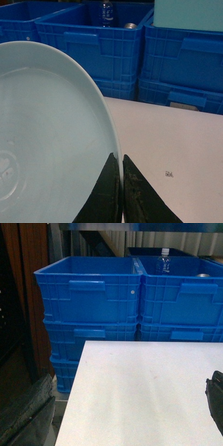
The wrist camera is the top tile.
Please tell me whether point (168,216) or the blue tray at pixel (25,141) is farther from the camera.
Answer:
Of point (168,216) and the blue tray at pixel (25,141), the more distant from the viewpoint is the blue tray at pixel (25,141).
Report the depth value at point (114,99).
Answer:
The distance from the camera to point (114,99) is 61.5 centimeters.
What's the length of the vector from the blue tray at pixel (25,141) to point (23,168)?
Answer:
A straight line from the blue tray at pixel (25,141) to point (23,168) would be 1.9 centimeters long.
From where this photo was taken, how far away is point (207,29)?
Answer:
Along the camera's viewing axis, point (207,29) is 48.2 centimeters out.
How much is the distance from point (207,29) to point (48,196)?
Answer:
The segment joining point (207,29) and point (48,196) has a length of 52.0 centimeters.
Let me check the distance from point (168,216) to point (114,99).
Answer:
Measured point to point, point (168,216) and point (114,99) are 55.6 centimeters apart.
